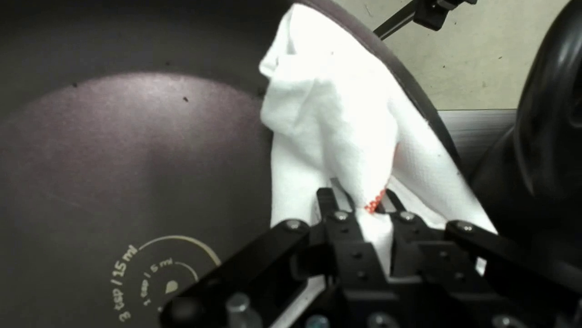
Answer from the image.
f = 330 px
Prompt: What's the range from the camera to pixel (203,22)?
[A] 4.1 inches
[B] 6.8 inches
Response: B

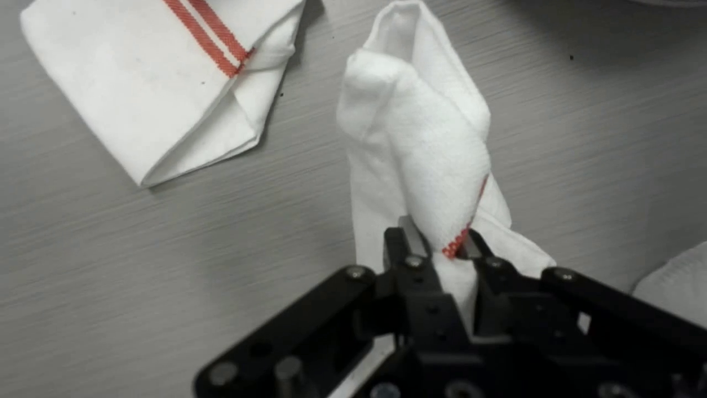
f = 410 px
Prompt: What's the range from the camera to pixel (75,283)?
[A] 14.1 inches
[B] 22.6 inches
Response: A

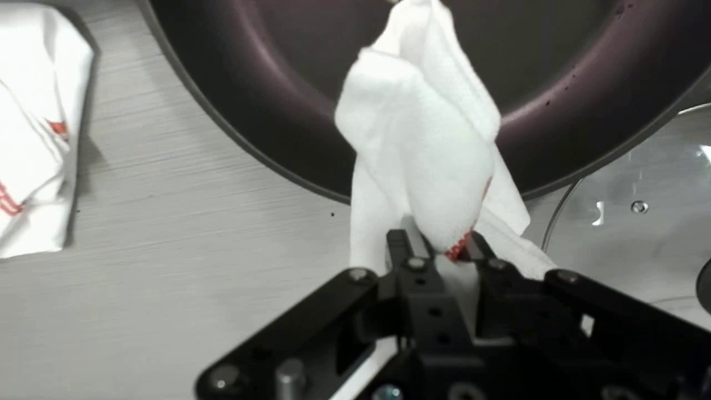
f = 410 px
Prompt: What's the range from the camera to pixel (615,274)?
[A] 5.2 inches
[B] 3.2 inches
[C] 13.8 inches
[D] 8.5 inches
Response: C

